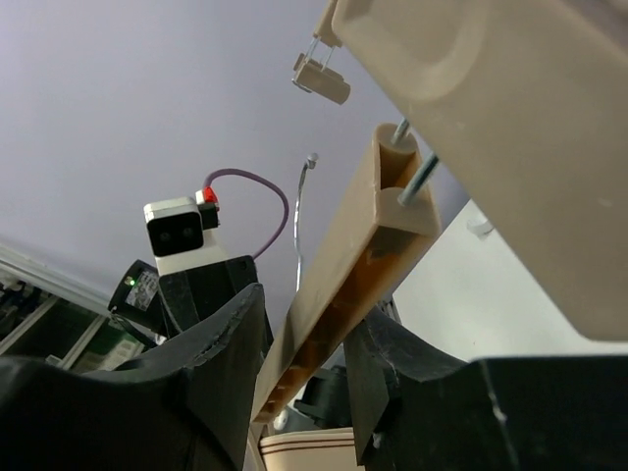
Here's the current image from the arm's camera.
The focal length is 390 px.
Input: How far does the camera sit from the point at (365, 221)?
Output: By my estimate, the point at (365, 221) is 81 mm from the camera.
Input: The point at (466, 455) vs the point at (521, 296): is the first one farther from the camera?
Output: No.
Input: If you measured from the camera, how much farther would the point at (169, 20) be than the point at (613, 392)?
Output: From the viewpoint, the point at (169, 20) is farther than the point at (613, 392) by approximately 577 mm.
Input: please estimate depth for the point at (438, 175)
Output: From the viewpoint of this photo, the point at (438, 175) is 723 mm away.
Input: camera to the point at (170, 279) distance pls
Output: The range from the camera to the point at (170, 279) is 294 mm.
